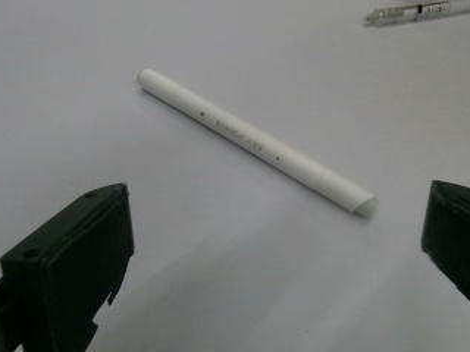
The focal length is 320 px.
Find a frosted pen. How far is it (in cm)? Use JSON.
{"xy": [335, 187], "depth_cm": 15.0}
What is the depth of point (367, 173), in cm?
17.1
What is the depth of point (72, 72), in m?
0.190
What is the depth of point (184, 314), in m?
0.119
